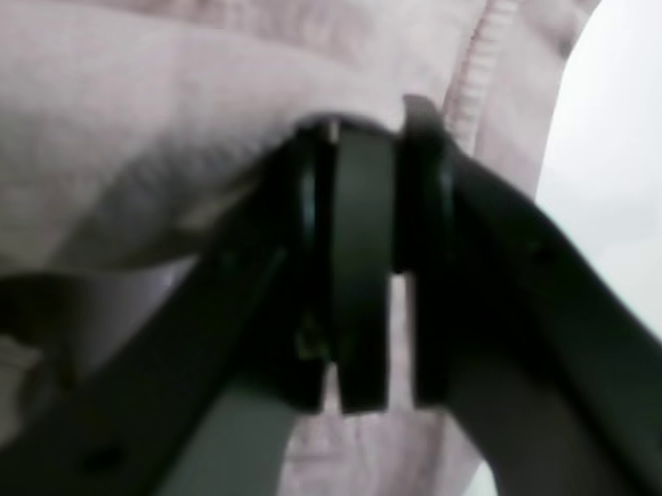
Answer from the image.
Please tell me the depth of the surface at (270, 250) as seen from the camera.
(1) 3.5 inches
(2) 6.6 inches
1
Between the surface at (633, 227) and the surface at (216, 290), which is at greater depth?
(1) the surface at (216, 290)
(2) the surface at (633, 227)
2
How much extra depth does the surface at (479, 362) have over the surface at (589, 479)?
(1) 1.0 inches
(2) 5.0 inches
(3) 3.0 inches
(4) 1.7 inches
1
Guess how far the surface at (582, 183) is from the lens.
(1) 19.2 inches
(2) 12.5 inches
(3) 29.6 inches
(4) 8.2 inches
4
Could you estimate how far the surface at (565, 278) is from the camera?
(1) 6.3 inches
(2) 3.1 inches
2
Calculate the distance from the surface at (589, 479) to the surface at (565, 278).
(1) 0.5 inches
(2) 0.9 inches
2
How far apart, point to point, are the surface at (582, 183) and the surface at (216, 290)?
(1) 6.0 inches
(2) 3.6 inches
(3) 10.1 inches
1
